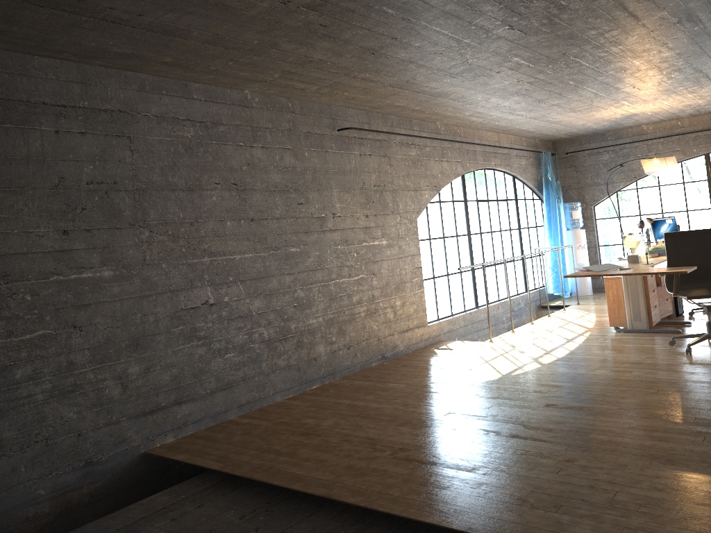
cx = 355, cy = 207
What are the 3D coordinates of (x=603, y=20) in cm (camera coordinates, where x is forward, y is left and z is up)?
(408, -165, 124)

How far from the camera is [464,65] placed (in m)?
4.87

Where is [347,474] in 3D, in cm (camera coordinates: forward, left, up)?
(323, 4, -141)

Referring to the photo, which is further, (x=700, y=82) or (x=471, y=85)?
(x=700, y=82)

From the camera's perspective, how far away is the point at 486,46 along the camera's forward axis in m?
4.42

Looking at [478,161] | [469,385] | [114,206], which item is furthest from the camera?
[478,161]

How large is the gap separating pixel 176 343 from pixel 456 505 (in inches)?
90.0

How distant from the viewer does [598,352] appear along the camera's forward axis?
18.0 ft

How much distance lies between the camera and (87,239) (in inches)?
150

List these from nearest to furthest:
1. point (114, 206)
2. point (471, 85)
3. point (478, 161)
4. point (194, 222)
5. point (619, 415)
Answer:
point (619, 415), point (114, 206), point (194, 222), point (471, 85), point (478, 161)

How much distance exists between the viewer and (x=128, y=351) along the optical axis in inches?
155

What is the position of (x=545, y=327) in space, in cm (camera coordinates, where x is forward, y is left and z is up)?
(709, -220, -139)

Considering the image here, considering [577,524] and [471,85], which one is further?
[471,85]

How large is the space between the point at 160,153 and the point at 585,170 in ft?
24.7

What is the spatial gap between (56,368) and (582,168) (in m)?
8.47

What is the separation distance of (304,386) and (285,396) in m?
0.22

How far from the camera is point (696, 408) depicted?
12.2ft

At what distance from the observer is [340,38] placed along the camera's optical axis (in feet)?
12.9

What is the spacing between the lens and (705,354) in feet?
16.6

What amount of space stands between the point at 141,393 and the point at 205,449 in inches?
21.9

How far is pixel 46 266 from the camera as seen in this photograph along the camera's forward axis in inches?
142

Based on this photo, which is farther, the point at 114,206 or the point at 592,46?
the point at 592,46

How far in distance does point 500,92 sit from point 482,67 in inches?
42.8
